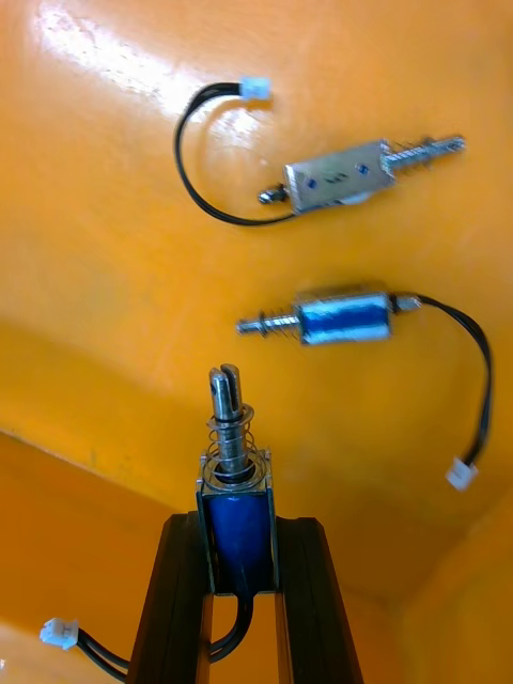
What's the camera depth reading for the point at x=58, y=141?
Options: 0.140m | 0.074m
0.140m
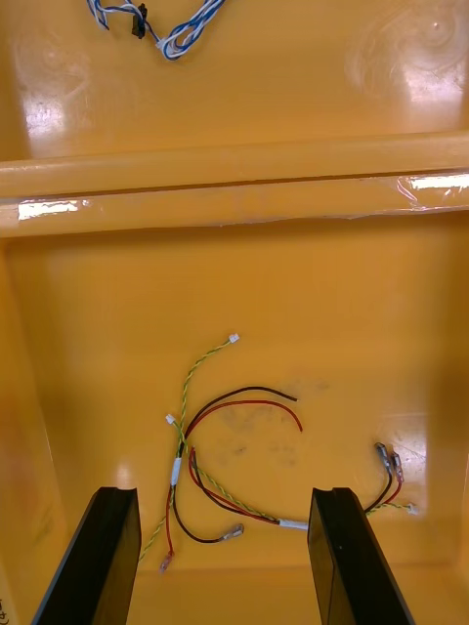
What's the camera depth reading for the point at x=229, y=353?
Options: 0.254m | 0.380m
0.254m
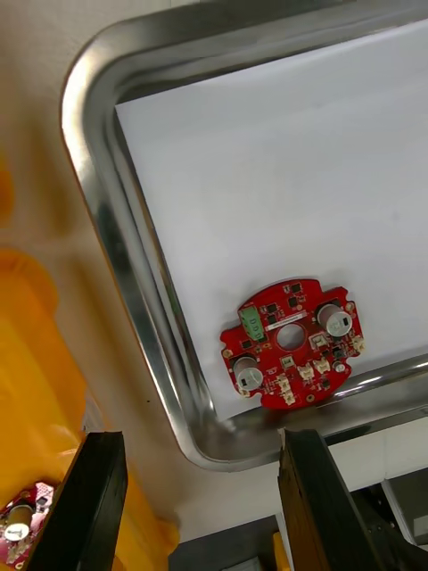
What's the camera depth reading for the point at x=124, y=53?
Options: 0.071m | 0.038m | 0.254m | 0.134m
0.134m
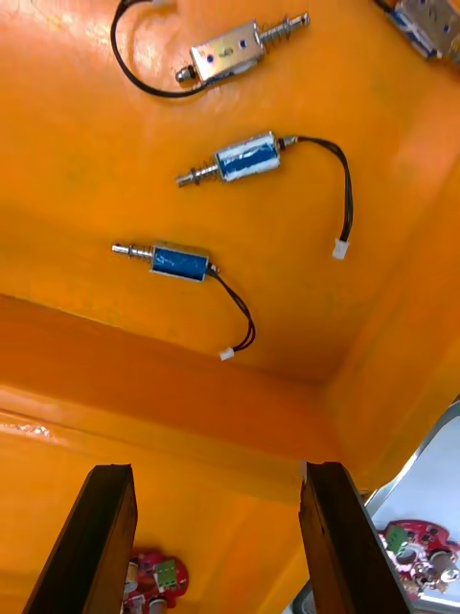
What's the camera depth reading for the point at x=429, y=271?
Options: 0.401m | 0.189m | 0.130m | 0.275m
0.189m
